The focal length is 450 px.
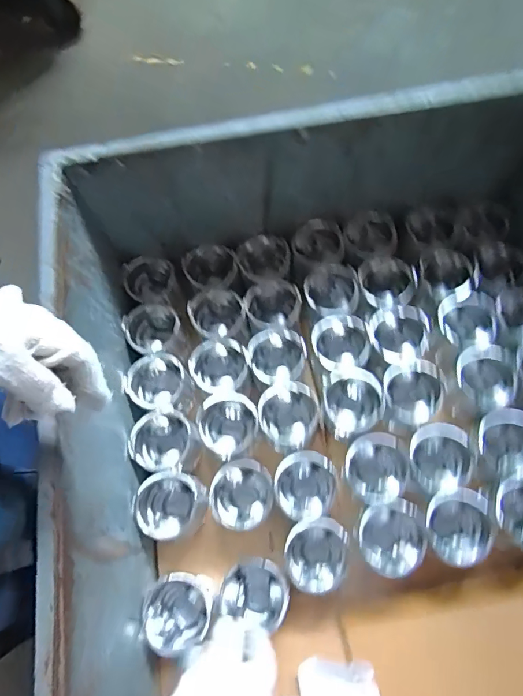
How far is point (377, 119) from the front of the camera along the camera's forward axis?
0.600 meters

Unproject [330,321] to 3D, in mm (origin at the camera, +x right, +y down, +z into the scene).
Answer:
(114, -43, 726)

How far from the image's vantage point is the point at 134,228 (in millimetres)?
731

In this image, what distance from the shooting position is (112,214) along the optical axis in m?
0.685

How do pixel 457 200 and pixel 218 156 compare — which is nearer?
pixel 218 156

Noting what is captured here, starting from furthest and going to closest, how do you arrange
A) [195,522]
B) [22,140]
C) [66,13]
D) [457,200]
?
[22,140] → [66,13] → [457,200] → [195,522]

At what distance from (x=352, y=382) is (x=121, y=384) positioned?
352 mm

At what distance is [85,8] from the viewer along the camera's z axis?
174.8 cm

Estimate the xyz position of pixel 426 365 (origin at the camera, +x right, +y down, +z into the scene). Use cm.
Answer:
(25.3, 2.6, 67.0)

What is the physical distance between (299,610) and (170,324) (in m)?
0.505

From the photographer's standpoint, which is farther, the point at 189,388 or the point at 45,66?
the point at 45,66

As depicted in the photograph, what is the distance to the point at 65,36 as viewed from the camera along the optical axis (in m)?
1.822

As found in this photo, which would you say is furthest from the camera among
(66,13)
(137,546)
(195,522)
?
(66,13)

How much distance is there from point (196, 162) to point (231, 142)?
0.057 m

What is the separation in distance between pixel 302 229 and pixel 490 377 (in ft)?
1.314

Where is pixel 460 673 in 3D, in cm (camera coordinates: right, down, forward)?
(28.1, 46.0, 61.1)

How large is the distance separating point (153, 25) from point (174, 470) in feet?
6.504

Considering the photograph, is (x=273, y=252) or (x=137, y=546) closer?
(x=137, y=546)

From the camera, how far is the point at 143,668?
22.69 inches

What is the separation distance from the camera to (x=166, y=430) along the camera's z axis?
0.696 meters

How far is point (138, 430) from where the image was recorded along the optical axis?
2.213ft

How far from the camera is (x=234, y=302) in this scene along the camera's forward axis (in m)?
0.763

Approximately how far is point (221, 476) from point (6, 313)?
38.8 cm
